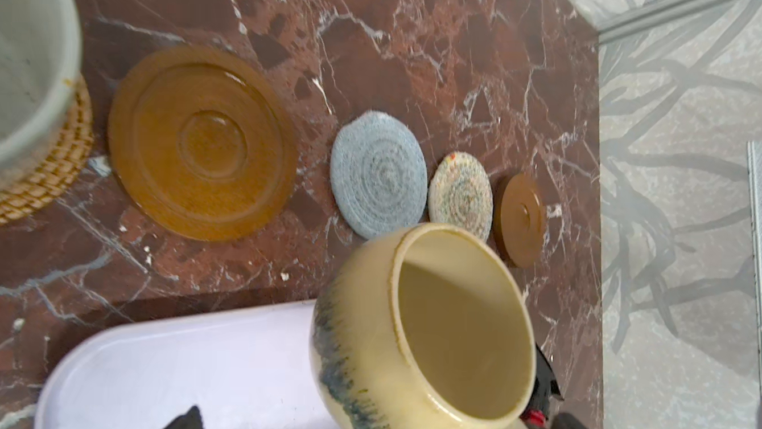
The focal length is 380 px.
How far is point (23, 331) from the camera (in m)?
0.180
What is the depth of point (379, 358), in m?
0.146
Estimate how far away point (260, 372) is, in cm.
25.4
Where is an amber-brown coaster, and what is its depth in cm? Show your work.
Pixel: (200, 126)
Edge pixels: (125, 188), (277, 99)
Size in the image = sqrt((277 - 125)^2 + (188 - 99)^2) = 176 px
Actual size: about 10.5 cm
Depth = focal length * actual size / size in the image = 380 * 10.5 / 176 = 22.7 cm
